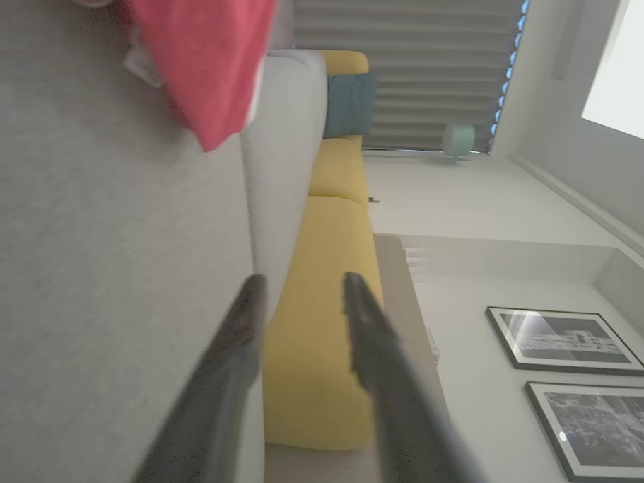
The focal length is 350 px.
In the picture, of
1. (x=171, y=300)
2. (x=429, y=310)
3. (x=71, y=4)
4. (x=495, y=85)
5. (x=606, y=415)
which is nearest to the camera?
(x=71, y=4)

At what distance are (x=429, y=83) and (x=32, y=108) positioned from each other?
3833mm

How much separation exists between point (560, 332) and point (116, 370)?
83.90 inches

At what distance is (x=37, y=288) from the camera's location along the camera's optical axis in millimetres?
123

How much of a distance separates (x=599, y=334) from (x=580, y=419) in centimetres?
64.3

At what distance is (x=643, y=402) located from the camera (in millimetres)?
1427

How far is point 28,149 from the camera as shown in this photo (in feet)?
0.383

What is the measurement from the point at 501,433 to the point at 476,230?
1227 millimetres

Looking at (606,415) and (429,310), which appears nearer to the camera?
(606,415)

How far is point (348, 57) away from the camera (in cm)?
261.8

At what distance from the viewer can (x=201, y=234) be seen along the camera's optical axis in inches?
10.38

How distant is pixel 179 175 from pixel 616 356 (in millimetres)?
2159

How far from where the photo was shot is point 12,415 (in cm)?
11.5

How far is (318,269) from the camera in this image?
3.858 ft

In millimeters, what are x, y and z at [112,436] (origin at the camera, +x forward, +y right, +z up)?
(169, -110, -103)

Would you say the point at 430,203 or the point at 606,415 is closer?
the point at 606,415

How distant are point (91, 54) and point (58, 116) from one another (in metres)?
0.035

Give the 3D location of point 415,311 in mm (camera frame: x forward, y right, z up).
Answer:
(1502, 399, -302)

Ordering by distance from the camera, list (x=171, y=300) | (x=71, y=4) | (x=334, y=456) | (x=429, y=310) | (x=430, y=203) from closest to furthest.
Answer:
(x=71, y=4) → (x=171, y=300) → (x=334, y=456) → (x=429, y=310) → (x=430, y=203)

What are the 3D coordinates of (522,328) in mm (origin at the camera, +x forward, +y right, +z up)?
(1800, 1029, -448)

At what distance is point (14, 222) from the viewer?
11.3 centimetres

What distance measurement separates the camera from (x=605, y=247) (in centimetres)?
209.0

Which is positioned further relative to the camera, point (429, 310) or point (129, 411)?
point (429, 310)
